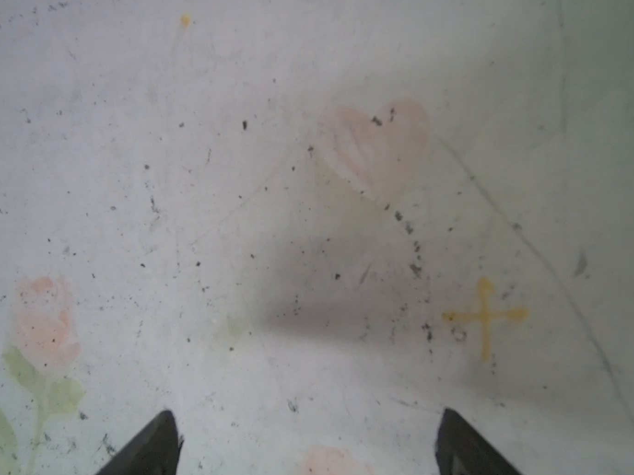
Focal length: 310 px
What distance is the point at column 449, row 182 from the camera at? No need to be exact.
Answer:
about 11 centimetres
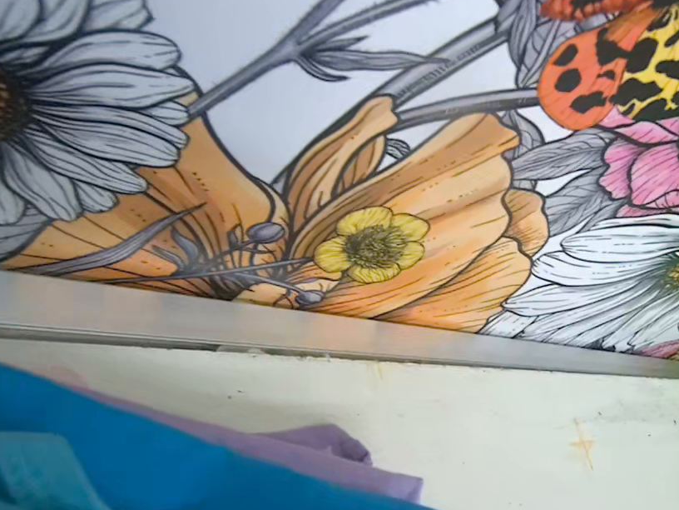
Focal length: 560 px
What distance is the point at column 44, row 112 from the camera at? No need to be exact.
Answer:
about 20 centimetres
